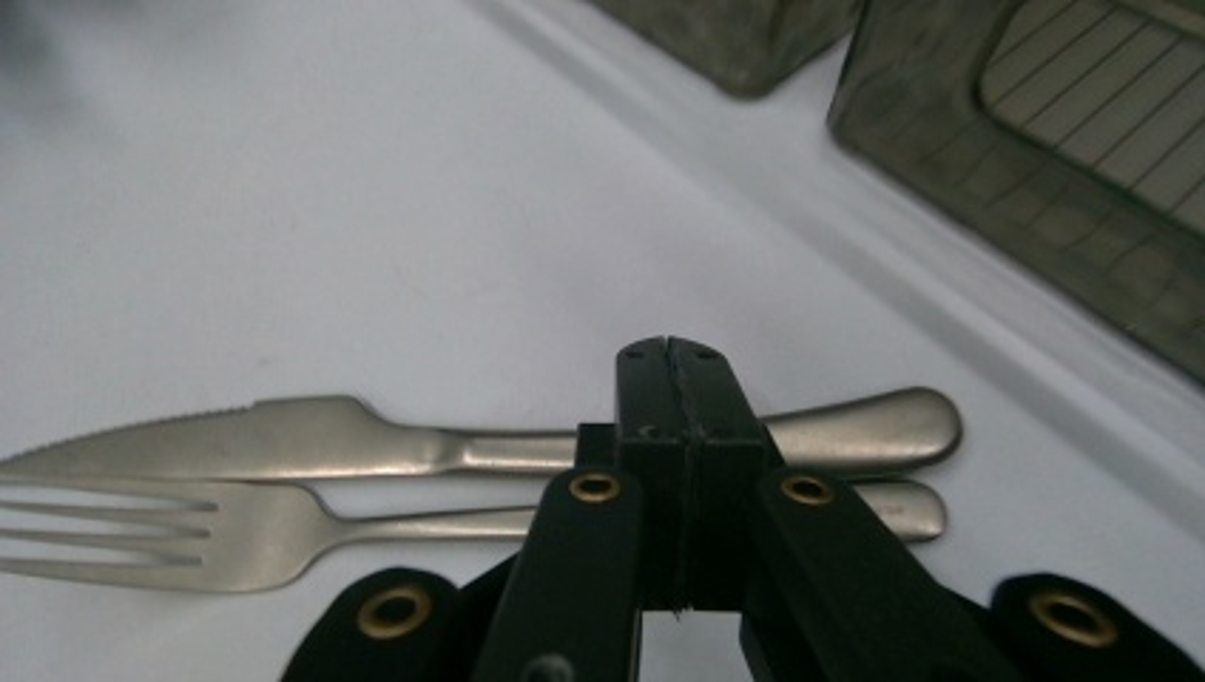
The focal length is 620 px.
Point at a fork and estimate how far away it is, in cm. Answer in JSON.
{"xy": [245, 532], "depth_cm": 13.7}
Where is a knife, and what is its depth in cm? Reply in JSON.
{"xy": [299, 439], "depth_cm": 14.6}
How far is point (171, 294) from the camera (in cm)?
17.3
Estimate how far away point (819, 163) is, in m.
0.173
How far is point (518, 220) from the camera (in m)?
0.173
